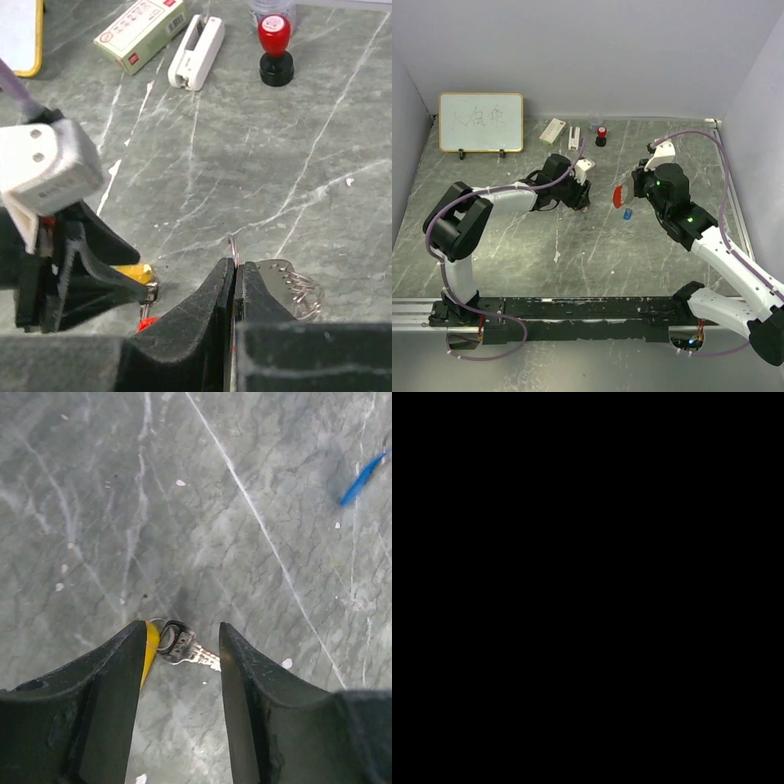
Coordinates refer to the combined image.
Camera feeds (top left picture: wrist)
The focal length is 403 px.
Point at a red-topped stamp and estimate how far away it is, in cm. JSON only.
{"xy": [273, 39], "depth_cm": 42.1}
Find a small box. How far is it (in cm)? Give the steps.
Location: (138, 29)
Opposite edges: (127, 10), (162, 47)
Apparent size = √((162 − 127)² + (47 − 10)²) = 51 px
Physical size ≈ 6.1 cm
Distance = focal length × physical size ÷ apparent size = 403 × 6.1 ÷ 51 = 48.2 cm
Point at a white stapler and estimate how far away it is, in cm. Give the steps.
Location: (198, 51)
Opposite edges: (181, 87), (213, 16)
Apparent size = √((213 − 181)² + (87 − 16)²) = 78 px
Physical size ≈ 10.0 cm
Distance = focal length × physical size ÷ apparent size = 403 × 10.0 ÷ 78 = 51.7 cm
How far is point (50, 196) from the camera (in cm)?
21.5
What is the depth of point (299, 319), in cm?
36.8
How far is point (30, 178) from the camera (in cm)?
20.3
